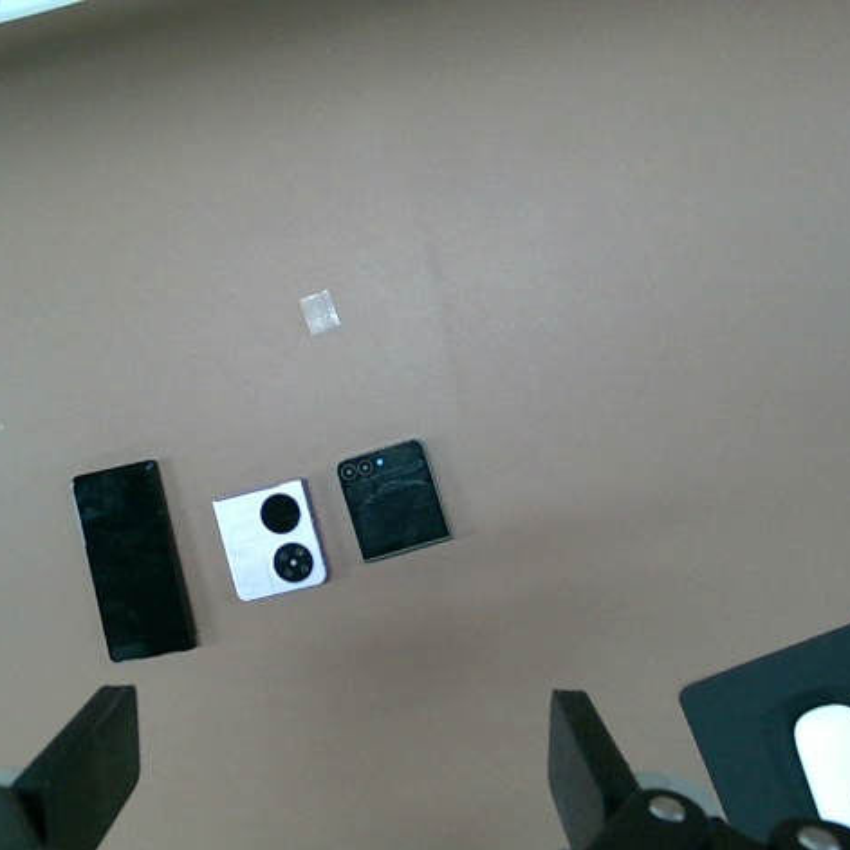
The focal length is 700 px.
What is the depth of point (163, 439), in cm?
56.2
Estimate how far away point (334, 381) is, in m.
0.550
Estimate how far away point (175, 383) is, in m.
0.559
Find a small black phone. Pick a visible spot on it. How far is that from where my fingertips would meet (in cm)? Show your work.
Where the fingertips would meet: pixel (346, 705), depth: about 16.4 cm
Small black phone: pixel (121, 506), depth: about 55.8 cm
Forward = object depth - fingertip depth = 55.8 - 16.4 = 39.4 cm
Right of the fingertips: about -20.4 cm
Down from the fingertips: about -1.0 cm
Distance = sqrt(forward^2 + right^2 + down^2) = sqrt(39.4^2 + (-20.4)^2 + (-1.0)^2) = 44.4 cm
